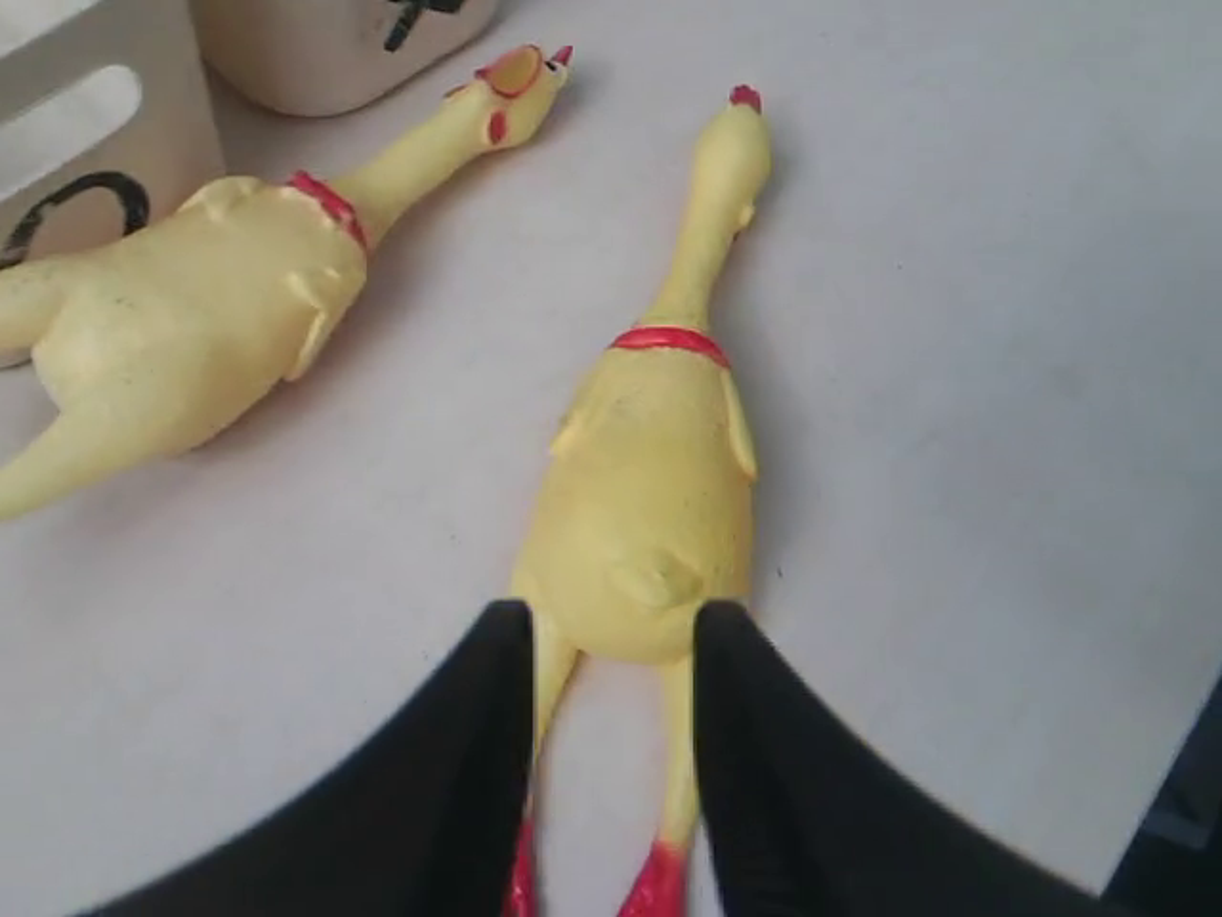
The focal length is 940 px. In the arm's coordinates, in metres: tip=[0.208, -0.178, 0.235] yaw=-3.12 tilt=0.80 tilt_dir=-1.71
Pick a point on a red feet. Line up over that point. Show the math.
Red feet: pixel (663, 870)
Going straight down, the gripper lands at: (501, 786)
Gap right in the image ~ 0.056 m
Gap up in the image ~ -0.027 m
Image right, in the arm's axes = (cos(yaw), sin(yaw)) = (cos(-3.12), sin(-3.12)) = (-1.000, -0.022)
Image up, in the arm's axes = (-sin(yaw), cos(yaw)) = (0.022, -1.000)
Move = gap right * image right + gap up * image up = 0.056 * (-1.000, -0.022) + (-0.027) * (0.022, -1.000) = (-0.057, 0.026) m
Goal = tip + move = (0.208, -0.178) + (-0.057, 0.026) = (0.151, -0.152) m
Distance to move = sqrt((-0.057)**2 + 0.026**2) = 0.063 m
Already lined up (within 0.02 m)? 0.063 >= 0.02, so no
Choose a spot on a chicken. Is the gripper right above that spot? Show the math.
Chicken: pixel (163, 329)
Going straight down, the gripper lands at: (501, 786)
Gap right in the image ~ -0.126 m
Gap up in the image ~ 0.142 m
Image right, in the arm's axes = (cos(yaw), sin(yaw)) = (cos(-3.12), sin(-3.12)) = (-1.000, -0.022)
Image up, in the arm's axes = (-sin(yaw), cos(yaw)) = (0.022, -1.000)
Move = gap right * image right + gap up * image up = -0.126 * (-1.000, -0.022) + 0.142 * (0.022, -1.000) = (0.129, -0.139) m
Goal = tip + move = (0.208, -0.178) + (0.129, -0.139) = (0.337, -0.317) m
Distance to move = sqrt(0.129**2 + (-0.139)**2) = 0.190 m
Lined up (within 0.02 m)? 0.190 >= 0.02, so no
